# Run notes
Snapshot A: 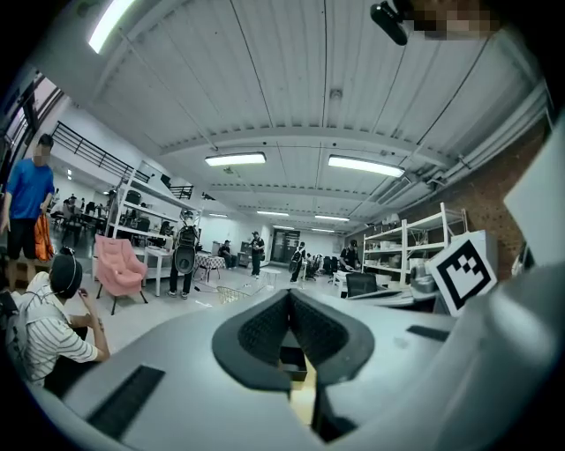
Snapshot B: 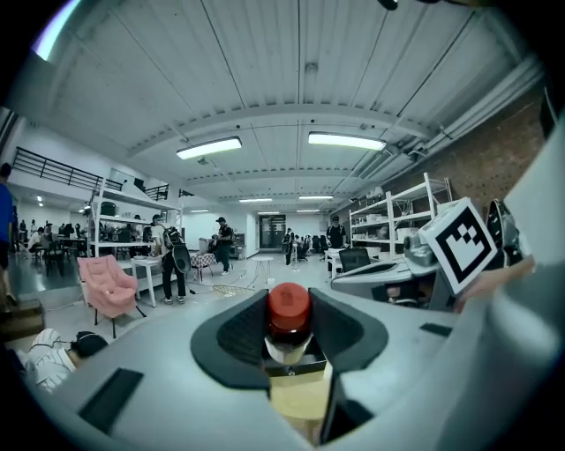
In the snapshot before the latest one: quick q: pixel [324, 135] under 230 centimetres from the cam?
Yep
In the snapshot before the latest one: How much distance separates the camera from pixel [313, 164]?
Maybe 257 centimetres.
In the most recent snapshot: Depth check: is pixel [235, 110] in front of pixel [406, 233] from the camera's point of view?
Yep
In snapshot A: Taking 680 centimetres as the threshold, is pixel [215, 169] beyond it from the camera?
Nope
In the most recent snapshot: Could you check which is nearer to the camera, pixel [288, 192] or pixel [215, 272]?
Pixel [215, 272] sits closer.
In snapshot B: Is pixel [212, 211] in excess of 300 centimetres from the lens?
Yep
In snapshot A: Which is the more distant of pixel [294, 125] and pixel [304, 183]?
Pixel [304, 183] is the farther one.
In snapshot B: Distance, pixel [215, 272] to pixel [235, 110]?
It's about 421 centimetres.
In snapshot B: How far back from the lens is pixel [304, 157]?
The camera is 286 centimetres from pixel [304, 157].
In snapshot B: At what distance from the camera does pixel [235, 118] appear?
150 centimetres.
